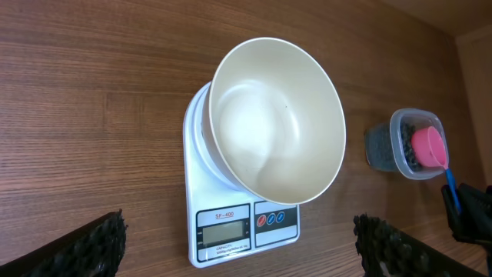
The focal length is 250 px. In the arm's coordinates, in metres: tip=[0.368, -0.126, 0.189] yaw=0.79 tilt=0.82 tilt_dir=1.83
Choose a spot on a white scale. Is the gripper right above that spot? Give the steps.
White scale: at (241, 225)
Spot straight below the gripper: (156, 206)
Offset right in the picture ≈ 0.095 m
Offset up in the picture ≈ -0.023 m
Picture right, in the arm's axes = (cos(yaw), sin(yaw)) = (cos(0.79), sin(0.79)) = (0.704, 0.710)
Picture up, in the arm's axes = (-sin(yaw), cos(yaw)) = (-0.710, 0.704)
Move = offset right × picture right + offset up × picture up = 0.095 × (0.704, 0.710) + (-0.023) × (-0.710, 0.704) = (0.083, 0.051) m
Target = tip + move = (0.368, -0.126) + (0.083, 0.051) = (0.451, -0.075) m
Length of the move = √(0.083² + 0.051²) = 0.097 m
Lined up (within 0.02 m)? 0.097 ≥ 0.02, so no
